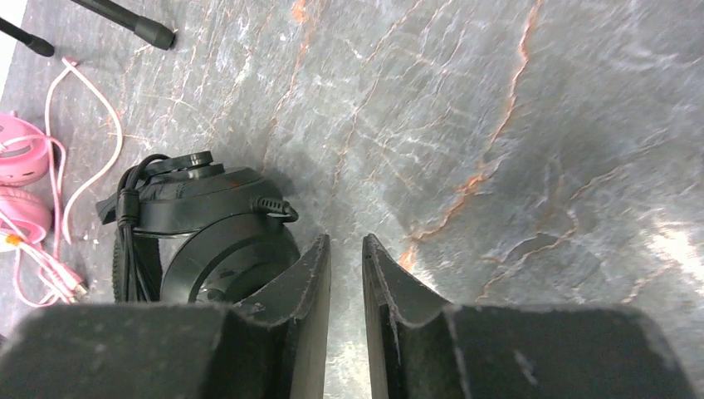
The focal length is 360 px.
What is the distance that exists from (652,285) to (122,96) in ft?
1.348

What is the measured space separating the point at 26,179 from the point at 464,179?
1.573 feet

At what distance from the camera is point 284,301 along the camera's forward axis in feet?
0.262

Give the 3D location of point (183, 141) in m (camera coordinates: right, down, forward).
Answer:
(-0.133, -0.047, 0.285)

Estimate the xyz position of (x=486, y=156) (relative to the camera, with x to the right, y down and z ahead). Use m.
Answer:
(0.060, -0.019, 0.158)

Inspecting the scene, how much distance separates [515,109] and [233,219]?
13.6cm

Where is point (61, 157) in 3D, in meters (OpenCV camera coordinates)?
(-0.346, -0.052, 0.425)

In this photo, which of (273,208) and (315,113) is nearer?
(273,208)

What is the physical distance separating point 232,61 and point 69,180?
1.001 feet

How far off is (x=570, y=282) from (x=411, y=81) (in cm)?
11.3

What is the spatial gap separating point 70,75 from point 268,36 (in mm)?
325

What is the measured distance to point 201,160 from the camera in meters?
0.198

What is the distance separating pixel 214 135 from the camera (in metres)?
0.264

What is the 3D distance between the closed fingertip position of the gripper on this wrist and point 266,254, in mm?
46

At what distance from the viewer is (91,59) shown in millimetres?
377

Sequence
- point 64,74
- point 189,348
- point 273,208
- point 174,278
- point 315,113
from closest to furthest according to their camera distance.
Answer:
point 189,348, point 174,278, point 273,208, point 315,113, point 64,74

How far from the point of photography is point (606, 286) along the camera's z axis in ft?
0.439

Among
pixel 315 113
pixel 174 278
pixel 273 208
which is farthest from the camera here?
pixel 315 113

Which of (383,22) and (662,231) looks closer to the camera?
(662,231)

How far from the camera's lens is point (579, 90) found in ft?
0.453

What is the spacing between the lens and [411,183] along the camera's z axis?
17.7 centimetres

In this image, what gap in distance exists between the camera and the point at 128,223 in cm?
18.9

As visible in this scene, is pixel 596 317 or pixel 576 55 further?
pixel 576 55

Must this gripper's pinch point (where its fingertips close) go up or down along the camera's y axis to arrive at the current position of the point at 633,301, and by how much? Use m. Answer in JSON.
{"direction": "down", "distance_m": 0.020}

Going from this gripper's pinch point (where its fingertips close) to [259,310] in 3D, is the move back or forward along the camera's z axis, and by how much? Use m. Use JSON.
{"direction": "back", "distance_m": 0.077}

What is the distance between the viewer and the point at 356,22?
19.4cm

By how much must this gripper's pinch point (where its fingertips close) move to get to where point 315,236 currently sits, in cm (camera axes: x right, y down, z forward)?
(-1.9, 0.4, 6.3)
